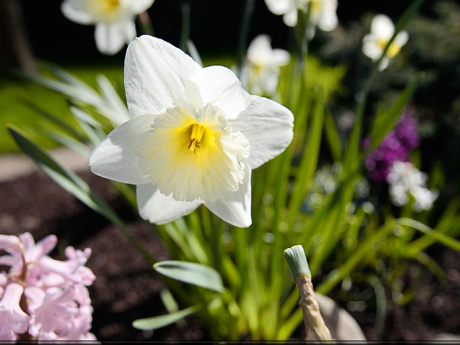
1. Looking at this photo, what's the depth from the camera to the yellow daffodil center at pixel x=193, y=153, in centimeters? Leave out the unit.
25.3
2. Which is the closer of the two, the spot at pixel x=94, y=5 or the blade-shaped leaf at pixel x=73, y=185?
blade-shaped leaf at pixel x=73, y=185
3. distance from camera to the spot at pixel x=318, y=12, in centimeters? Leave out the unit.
40.4
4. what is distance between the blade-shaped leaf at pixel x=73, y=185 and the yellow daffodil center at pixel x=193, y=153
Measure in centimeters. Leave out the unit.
9.0
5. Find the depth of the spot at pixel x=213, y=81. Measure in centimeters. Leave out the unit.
23.3
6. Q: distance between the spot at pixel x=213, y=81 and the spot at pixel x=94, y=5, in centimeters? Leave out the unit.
18.4
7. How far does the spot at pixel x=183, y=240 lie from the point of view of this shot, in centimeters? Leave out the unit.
38.5
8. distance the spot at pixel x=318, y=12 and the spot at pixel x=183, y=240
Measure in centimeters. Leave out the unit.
20.7
